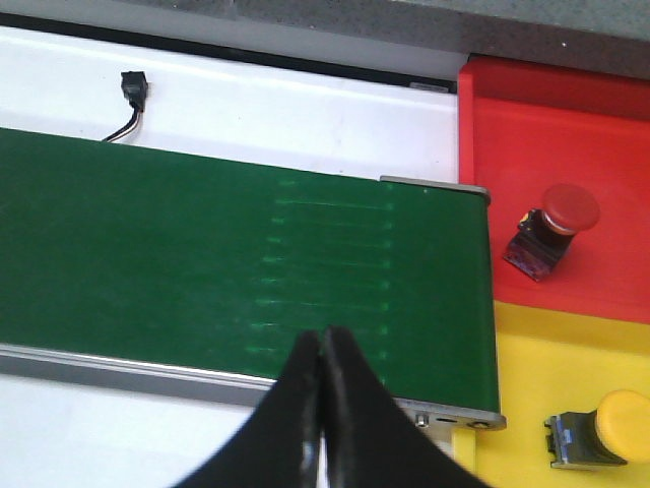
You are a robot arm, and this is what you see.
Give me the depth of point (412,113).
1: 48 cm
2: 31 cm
1
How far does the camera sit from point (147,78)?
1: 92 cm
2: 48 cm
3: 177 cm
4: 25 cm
2
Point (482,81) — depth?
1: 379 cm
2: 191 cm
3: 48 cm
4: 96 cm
3
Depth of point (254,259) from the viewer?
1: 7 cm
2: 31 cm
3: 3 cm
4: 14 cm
2
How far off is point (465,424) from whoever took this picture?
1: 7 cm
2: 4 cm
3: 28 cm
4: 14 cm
3
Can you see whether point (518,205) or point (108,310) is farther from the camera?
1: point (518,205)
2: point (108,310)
1
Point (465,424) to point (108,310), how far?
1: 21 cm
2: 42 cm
1
